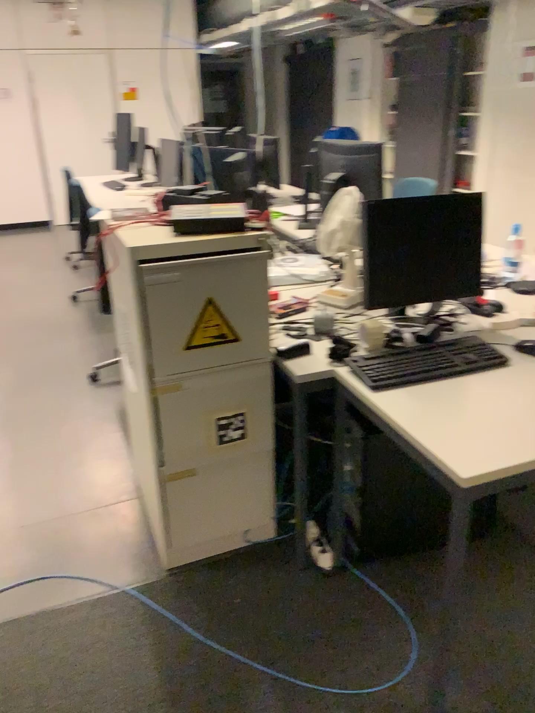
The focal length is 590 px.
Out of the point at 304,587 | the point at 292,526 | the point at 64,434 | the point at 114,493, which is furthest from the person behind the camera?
the point at 64,434

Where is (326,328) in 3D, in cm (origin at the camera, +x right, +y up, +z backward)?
(20, 7, -203)

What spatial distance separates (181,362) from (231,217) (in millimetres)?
451

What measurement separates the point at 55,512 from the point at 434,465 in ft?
5.31

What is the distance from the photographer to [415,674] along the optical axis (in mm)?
1622

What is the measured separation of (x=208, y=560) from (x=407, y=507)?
703 mm

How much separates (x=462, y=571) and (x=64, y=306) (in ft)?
12.1

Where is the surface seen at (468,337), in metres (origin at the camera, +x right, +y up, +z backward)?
(0.66, 0.04, -1.92)

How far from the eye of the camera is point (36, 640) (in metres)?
1.75

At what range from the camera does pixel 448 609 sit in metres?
1.81

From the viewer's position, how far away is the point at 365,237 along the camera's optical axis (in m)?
1.88

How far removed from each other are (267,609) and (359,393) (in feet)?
2.54

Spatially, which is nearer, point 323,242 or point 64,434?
point 323,242

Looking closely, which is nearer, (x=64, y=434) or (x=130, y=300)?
(x=130, y=300)

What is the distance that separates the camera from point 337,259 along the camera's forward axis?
2170 millimetres

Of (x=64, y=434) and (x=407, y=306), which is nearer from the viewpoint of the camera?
(x=407, y=306)

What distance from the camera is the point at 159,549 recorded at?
78.8 inches

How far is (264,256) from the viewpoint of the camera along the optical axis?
1.75 m

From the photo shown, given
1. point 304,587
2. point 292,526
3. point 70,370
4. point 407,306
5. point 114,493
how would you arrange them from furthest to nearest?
point 70,370 → point 114,493 → point 292,526 → point 407,306 → point 304,587

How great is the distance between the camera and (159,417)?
1.75 meters

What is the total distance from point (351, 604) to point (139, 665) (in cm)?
66

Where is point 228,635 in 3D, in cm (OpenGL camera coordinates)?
(-11, -85, -175)

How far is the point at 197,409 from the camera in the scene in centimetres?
179
